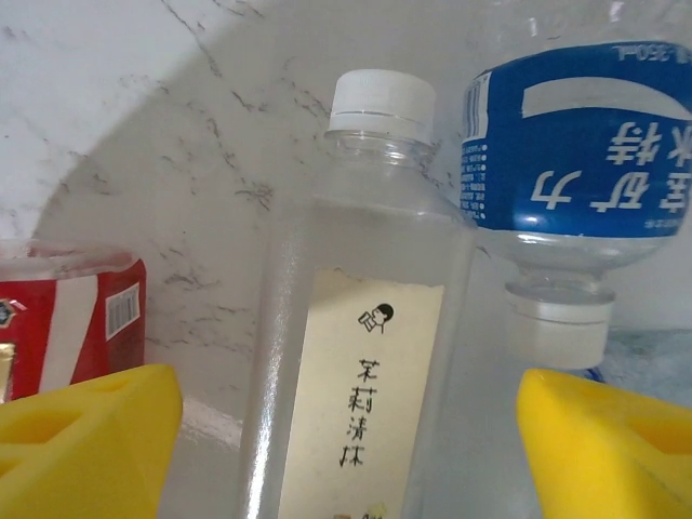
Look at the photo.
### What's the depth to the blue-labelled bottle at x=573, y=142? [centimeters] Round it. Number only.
10

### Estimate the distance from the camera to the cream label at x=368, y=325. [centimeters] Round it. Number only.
11

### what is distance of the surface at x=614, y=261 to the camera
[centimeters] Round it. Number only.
12

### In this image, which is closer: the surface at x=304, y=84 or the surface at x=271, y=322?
surface at x=271, y=322

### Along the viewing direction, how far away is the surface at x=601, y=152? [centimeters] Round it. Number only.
10

